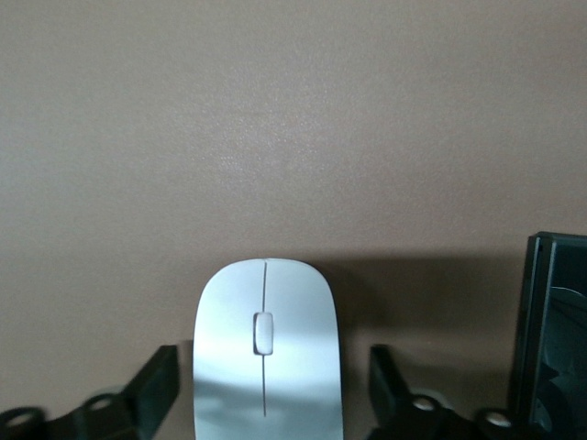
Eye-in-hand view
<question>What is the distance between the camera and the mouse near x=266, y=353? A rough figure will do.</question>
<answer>0.14 m.</answer>
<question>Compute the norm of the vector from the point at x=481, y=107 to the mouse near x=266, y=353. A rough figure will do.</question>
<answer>0.13 m.</answer>
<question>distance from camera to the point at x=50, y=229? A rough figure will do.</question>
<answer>0.16 m.</answer>
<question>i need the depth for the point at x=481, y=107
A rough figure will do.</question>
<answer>0.14 m.</answer>
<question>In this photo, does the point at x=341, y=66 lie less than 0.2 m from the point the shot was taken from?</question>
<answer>Yes.</answer>
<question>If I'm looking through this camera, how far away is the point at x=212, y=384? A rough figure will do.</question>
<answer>0.14 m.</answer>
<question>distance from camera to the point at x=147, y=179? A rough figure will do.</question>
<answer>0.16 m.</answer>
